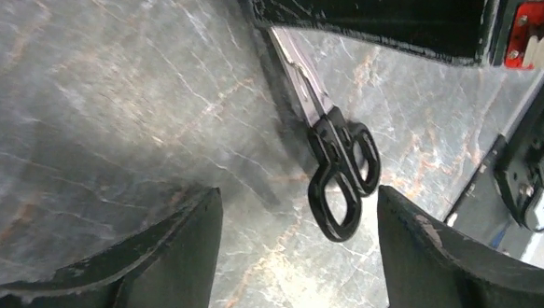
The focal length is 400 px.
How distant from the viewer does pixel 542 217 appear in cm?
30.9

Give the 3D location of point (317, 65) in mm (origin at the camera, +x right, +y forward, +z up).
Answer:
(20, 176, 39)

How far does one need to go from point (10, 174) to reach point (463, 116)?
0.239m

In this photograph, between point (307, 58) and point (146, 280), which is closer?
point (146, 280)

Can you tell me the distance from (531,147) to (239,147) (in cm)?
25.6

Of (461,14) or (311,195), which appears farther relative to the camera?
(311,195)

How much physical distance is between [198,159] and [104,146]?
3.2cm

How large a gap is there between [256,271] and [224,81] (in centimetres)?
8.0

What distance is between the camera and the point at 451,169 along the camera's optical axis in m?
0.250

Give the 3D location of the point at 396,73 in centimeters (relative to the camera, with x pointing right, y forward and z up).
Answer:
(6.6, 20.8, 4.3)

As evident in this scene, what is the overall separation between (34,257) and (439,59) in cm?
13.2

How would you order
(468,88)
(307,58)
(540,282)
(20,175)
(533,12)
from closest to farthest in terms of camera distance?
(540,282)
(533,12)
(20,175)
(307,58)
(468,88)

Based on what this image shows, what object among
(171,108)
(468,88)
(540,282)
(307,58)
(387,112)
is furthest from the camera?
(468,88)

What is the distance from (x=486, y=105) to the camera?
267 millimetres

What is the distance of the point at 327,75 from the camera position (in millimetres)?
180

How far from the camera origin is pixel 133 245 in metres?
0.094

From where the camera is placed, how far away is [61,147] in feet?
0.409

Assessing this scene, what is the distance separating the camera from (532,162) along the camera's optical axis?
0.989 ft

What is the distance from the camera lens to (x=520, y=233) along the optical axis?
1.037 feet

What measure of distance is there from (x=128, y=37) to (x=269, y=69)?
55 mm

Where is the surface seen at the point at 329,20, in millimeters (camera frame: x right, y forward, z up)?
(19, 129, 43)

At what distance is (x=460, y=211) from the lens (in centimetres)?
26.4

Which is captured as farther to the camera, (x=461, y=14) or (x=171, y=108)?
(x=171, y=108)
